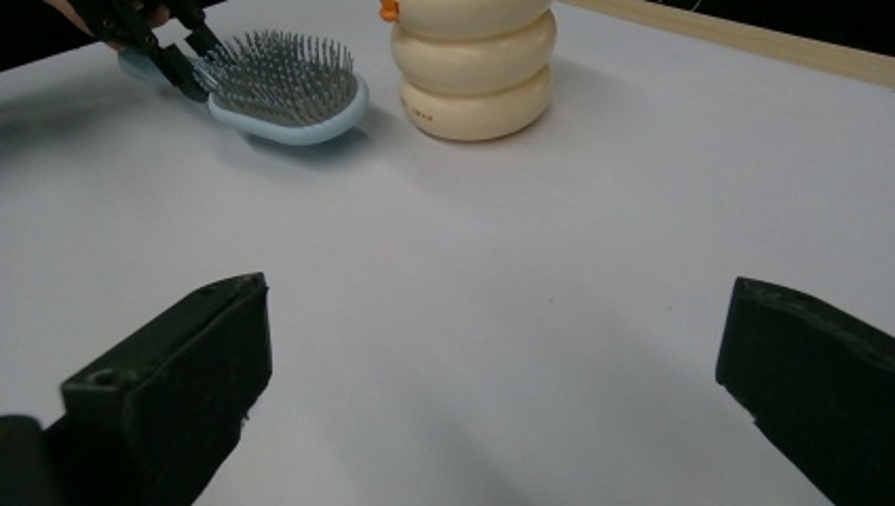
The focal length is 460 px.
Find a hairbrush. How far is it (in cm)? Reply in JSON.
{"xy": [281, 81], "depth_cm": 28.6}
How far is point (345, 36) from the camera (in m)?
0.435
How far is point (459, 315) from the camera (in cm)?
20.9
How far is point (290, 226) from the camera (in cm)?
26.2
